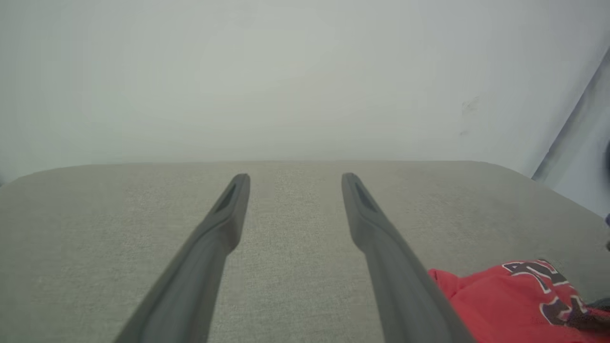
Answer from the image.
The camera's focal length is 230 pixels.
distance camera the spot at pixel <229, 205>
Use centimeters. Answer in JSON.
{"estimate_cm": 8.6}
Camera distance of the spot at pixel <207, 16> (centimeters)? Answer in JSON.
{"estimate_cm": 50.3}
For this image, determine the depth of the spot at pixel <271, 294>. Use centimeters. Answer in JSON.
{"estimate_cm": 22.0}
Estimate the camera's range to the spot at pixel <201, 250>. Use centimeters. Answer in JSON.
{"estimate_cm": 6.9}
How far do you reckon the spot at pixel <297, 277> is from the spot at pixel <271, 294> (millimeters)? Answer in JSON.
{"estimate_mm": 30}
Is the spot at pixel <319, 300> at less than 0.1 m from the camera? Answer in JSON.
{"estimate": false}
